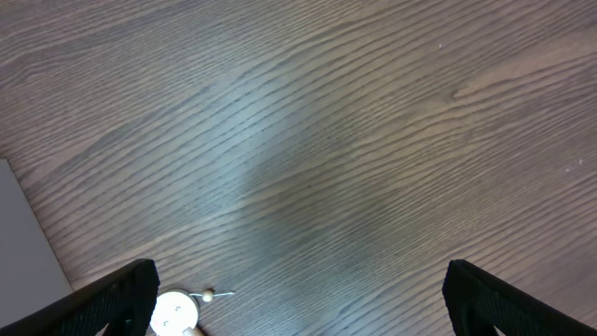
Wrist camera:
The image puts the point at column 251, row 243 at a depth of 32.8 cm.
The distance between the lens and the point at column 376, row 141 is 33.7 cm.
The distance between the lens and the point at column 65, row 62 is 30.2 cm.
Seen from the camera, the point at column 482, row 174 lies at a depth of 35.2 cm.
The image puts the point at column 415, row 256 at a depth of 34.8 cm.
The actual distance between the point at column 376, row 141 and the point at column 65, row 62 is close to 33.3 cm.
The point at column 95, row 89 appears at a camera distance of 30.6 cm.
From where the picture was taken, the point at column 374, row 26 is about 33.2 cm away.
